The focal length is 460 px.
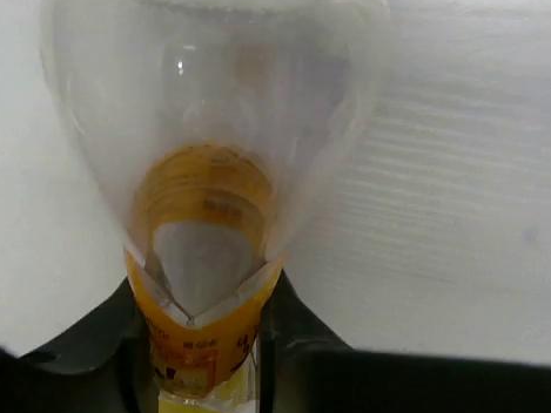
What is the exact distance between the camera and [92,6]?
0.431 feet

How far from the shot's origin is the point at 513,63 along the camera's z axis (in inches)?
5.01

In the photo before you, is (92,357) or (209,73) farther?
(209,73)

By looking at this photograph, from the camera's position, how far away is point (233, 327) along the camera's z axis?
0.342 feet

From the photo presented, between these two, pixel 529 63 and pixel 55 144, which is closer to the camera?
pixel 529 63

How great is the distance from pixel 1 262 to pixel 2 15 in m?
0.10

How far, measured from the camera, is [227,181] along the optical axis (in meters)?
0.10

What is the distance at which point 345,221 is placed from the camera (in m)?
0.15

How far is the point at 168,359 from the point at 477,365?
0.262 ft

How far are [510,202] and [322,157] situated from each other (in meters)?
0.06

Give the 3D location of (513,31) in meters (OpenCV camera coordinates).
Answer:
(0.060, -0.045, 0.124)

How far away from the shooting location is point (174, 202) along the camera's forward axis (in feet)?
0.33

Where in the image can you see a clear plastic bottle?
(216, 154)

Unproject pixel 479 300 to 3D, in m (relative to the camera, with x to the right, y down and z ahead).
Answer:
(0.068, 0.032, 0.159)

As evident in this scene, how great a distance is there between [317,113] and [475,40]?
4.4 cm

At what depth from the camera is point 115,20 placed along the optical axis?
0.13 m

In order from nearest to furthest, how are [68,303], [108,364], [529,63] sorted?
1. [108,364]
2. [529,63]
3. [68,303]

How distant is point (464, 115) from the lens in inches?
5.28
